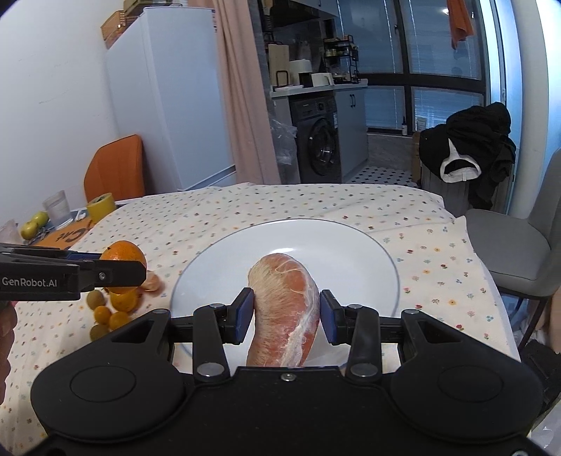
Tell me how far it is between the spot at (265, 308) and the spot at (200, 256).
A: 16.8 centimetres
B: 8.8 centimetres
A
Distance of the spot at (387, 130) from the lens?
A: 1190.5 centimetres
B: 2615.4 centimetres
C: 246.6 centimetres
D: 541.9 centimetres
C
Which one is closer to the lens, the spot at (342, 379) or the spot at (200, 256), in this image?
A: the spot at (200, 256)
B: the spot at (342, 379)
B
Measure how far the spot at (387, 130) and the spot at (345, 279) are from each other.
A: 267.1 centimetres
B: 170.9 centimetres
A
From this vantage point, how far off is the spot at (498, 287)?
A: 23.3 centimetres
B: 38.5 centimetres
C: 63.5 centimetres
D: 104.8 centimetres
C
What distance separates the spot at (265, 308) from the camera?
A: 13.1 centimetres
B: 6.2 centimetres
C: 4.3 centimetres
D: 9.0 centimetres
A
